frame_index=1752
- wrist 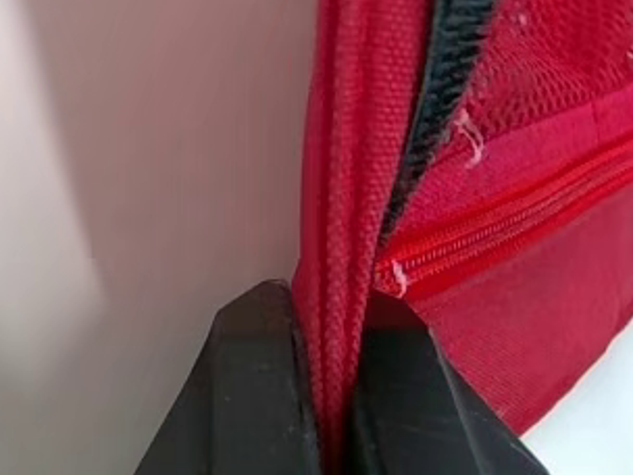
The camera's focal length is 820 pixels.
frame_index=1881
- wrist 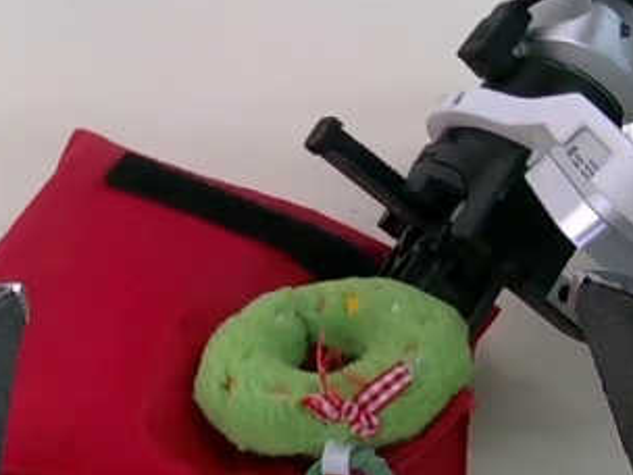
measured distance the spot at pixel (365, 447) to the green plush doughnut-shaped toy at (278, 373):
1.1 inches
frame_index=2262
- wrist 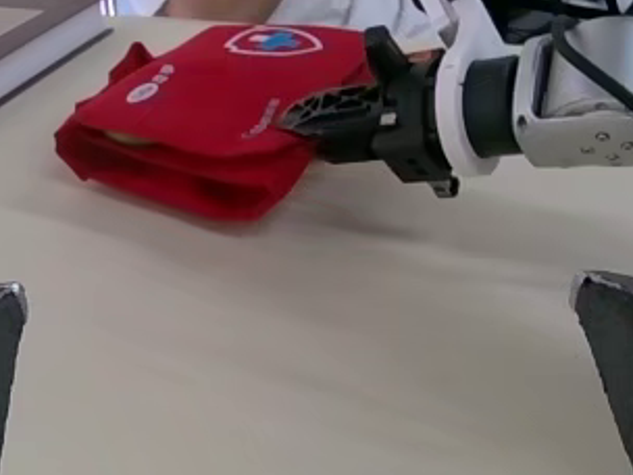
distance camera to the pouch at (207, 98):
18.1 inches
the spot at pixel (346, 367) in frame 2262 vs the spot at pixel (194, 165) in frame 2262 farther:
the spot at pixel (194, 165) in frame 2262
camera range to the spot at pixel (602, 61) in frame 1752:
5.9 inches
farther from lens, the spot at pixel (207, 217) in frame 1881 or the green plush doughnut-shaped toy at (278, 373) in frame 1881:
the spot at pixel (207, 217) in frame 1881
